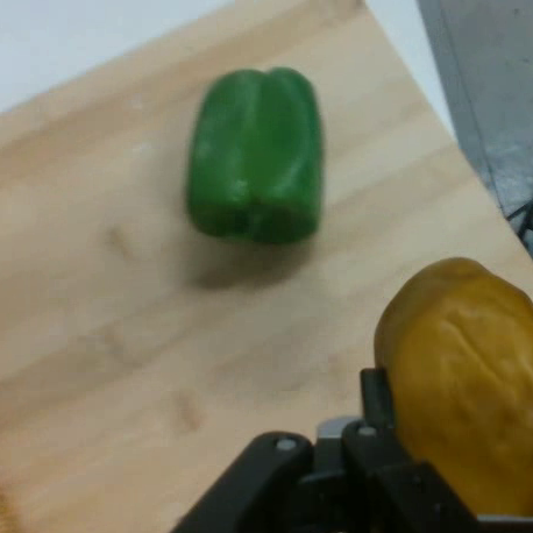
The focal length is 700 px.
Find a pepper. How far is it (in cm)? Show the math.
Pixel: (255, 179)
Edge pixels: (253, 240), (258, 71)
Size in the image = √((258 − 253)² + (240 − 71)²) = 169 px
Actual size ≈ 8.5 cm
Distance = focal length × actual size / size in the image = 700 × 8.5 / 169 = 35.2 cm
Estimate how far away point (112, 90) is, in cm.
41.2
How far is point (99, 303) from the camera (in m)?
0.377
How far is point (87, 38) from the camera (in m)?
0.423
